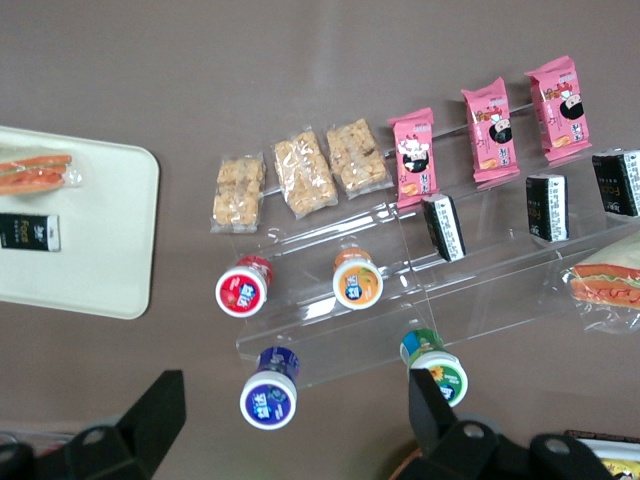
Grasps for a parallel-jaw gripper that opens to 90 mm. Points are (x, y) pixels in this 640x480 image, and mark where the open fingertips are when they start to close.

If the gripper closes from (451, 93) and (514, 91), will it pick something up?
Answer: No

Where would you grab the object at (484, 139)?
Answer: [[453, 140], [515, 136]]

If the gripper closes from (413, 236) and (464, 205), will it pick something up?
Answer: Yes

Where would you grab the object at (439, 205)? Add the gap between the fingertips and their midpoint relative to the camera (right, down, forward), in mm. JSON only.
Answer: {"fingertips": [[420, 232], [461, 219]], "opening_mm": 51, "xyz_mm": [140, -18, 465]}

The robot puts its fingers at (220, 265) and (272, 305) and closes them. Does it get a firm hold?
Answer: Yes

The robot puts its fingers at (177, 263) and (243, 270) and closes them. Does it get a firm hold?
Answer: No

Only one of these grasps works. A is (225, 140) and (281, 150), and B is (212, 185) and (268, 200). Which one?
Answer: B

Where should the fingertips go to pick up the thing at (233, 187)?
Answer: [[211, 190], [269, 196]]

